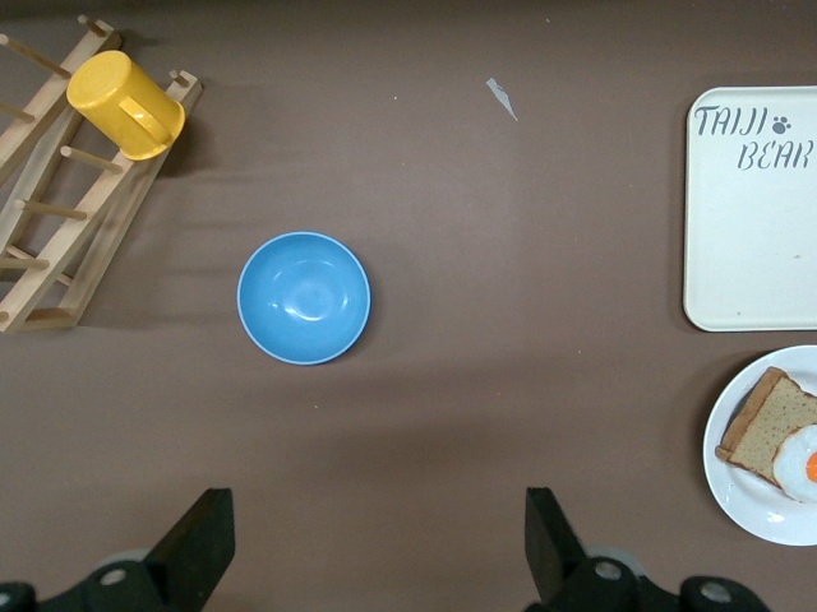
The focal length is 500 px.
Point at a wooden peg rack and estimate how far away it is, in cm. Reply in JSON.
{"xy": [92, 228], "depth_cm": 48.3}
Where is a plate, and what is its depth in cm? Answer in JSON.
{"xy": [749, 251], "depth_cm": 54.4}
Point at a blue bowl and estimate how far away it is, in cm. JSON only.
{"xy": [304, 296], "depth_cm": 53.5}
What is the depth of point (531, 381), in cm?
55.5
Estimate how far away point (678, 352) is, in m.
0.553
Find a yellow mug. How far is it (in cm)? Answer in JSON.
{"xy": [111, 92], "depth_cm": 42.1}
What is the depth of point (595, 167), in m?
0.541
